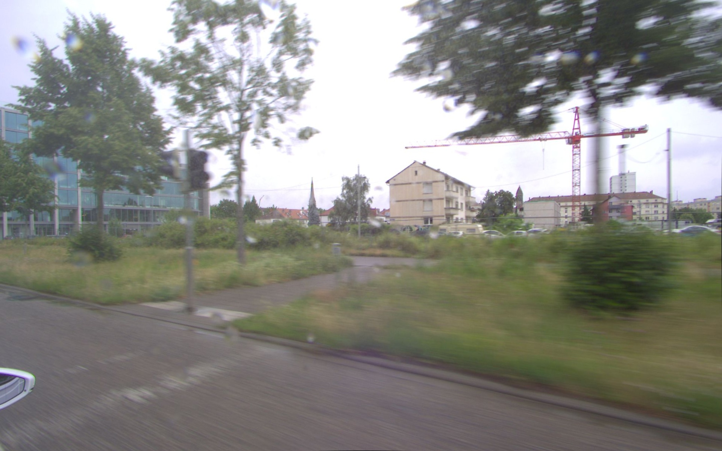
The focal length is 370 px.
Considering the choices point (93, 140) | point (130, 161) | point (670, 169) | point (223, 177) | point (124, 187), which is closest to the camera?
point (223, 177)

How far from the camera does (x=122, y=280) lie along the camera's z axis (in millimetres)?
9620

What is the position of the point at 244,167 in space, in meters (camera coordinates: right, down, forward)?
(-4.13, -2.19, 13.00)

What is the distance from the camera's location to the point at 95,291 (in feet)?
29.0

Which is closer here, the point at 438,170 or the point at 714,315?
the point at 714,315

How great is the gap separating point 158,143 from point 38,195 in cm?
1086

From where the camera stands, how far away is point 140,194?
18.9 m

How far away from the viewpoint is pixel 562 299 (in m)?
6.84

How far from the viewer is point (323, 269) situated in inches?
534

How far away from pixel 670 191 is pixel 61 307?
37.9 metres

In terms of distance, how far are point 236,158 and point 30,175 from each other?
62.1 feet

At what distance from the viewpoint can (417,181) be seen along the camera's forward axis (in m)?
62.6

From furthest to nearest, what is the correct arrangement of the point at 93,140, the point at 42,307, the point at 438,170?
1. the point at 438,170
2. the point at 93,140
3. the point at 42,307

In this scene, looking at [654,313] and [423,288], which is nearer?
[654,313]

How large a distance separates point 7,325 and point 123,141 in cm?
1150

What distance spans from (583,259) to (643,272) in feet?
3.19

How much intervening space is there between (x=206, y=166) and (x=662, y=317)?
850 cm

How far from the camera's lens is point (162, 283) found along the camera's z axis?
862 cm

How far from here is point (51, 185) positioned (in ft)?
78.5

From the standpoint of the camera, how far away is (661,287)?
579 centimetres

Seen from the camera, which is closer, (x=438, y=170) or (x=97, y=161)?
(x=97, y=161)

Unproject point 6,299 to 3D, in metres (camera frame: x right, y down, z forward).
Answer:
(-8.50, 1.54, 8.83)

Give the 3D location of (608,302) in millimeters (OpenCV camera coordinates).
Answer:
(4147, 1129, 6184)
